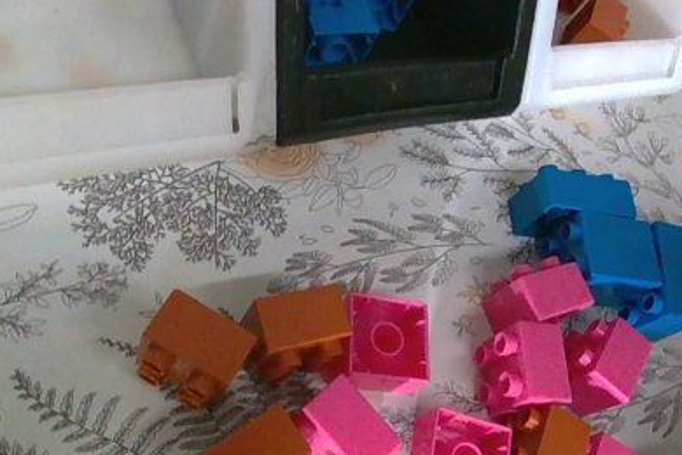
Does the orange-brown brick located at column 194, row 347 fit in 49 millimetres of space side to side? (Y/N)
Y

